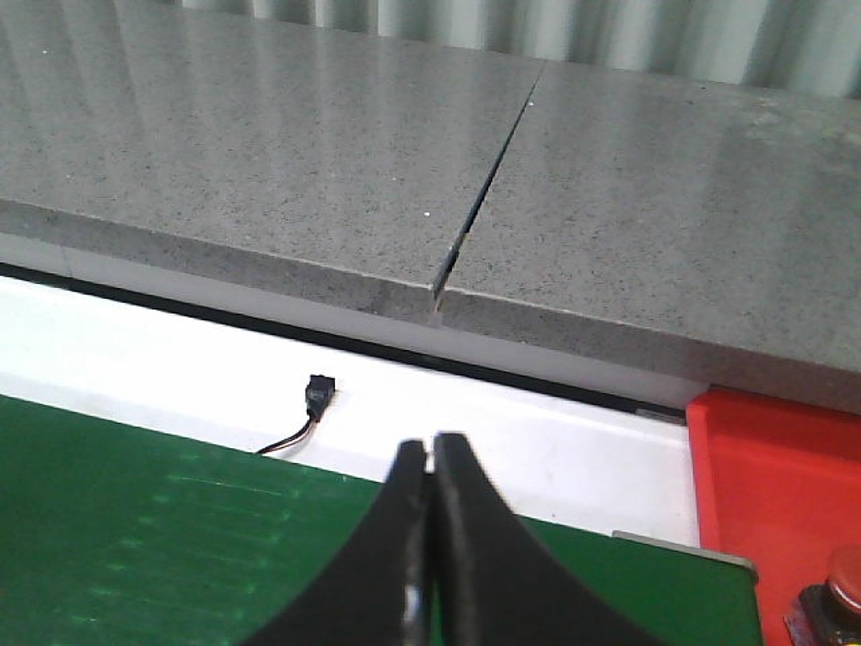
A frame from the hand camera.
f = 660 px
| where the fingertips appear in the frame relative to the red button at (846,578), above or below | Above. |
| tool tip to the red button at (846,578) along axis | 0.189m. |
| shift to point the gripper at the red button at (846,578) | Right by 0.222m, down by 0.191m. |
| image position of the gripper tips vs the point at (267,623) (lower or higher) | Higher. |
